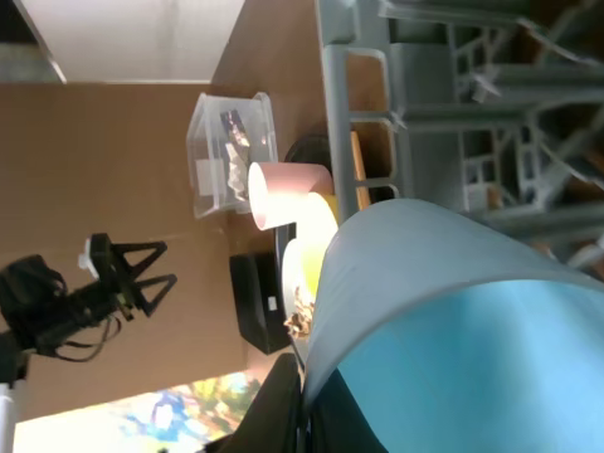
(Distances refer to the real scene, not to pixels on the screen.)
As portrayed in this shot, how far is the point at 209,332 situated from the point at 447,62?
972 millimetres

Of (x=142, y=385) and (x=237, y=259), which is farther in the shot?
(x=142, y=385)

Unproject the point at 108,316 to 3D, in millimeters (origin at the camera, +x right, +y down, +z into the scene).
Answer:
(-286, 133, 603)

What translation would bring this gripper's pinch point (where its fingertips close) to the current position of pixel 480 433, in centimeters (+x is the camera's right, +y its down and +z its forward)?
(5.4, 2.9, 2.9)

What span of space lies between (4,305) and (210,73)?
27.61 inches

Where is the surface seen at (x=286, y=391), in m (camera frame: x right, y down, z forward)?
(-0.003, 0.030, 0.073)

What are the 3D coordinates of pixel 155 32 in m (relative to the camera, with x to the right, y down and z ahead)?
(-0.288, -0.382, 0.797)

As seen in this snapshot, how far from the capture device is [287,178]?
17.46 inches

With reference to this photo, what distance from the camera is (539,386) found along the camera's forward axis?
0.385 ft

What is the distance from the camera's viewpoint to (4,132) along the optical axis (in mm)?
945

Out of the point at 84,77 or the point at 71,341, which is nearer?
the point at 71,341

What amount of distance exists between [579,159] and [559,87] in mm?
56

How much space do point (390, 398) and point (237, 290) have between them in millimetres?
825

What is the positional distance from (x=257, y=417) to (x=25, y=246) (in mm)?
1104

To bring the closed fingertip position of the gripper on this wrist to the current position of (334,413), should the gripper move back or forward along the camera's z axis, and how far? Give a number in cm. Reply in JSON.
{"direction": "back", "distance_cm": 3.0}

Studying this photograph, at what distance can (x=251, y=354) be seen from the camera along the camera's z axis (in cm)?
105.3

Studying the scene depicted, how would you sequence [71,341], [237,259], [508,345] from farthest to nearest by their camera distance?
[237,259]
[71,341]
[508,345]

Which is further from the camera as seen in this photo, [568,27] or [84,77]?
[84,77]

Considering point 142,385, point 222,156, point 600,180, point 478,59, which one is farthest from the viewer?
point 142,385

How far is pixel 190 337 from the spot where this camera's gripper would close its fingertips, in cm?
104.6

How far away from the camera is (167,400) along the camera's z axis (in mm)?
1954

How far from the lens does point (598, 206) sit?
0.17 meters

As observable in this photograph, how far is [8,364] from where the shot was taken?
0.52 meters

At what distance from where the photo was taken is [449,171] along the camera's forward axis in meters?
0.25

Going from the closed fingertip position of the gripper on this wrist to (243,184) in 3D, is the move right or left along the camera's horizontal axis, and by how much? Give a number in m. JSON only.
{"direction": "left", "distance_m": 0.104}

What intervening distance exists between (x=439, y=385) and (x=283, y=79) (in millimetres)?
540

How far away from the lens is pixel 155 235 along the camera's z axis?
1045mm
